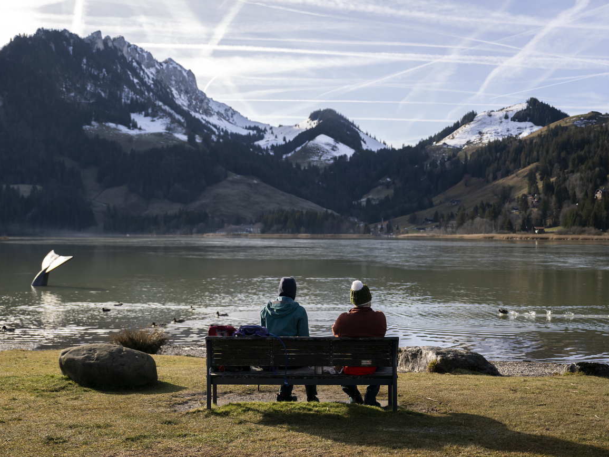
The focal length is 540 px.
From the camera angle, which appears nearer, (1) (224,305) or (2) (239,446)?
(2) (239,446)

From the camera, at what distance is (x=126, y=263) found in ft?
241

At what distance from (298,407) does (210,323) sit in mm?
19791

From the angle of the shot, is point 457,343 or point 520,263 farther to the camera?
point 520,263

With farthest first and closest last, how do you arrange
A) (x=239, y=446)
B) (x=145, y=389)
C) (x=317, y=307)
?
1. (x=317, y=307)
2. (x=145, y=389)
3. (x=239, y=446)

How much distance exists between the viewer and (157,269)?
63935 mm

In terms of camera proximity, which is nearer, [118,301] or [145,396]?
[145,396]

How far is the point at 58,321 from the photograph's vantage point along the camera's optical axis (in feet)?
94.5

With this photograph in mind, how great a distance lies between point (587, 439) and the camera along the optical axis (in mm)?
8058

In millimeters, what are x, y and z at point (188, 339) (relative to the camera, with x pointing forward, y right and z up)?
(24330, -5236, -5040)

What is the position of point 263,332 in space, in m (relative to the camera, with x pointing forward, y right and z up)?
(9.83, -0.75, -1.91)

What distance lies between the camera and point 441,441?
806 cm

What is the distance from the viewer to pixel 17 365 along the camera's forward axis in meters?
15.1

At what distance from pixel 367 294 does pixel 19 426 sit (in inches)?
246

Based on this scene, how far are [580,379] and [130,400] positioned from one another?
34.8 ft

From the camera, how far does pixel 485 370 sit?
15616 mm

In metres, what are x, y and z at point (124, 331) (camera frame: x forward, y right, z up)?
(21.85, -7.33, -4.19)

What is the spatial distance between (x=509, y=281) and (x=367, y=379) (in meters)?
46.2

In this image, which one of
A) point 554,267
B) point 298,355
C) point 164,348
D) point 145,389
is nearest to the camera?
point 298,355

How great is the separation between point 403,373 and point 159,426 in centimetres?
747

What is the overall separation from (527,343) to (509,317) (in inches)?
295

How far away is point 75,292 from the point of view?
41.9 metres

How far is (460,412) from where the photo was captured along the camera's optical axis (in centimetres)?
974
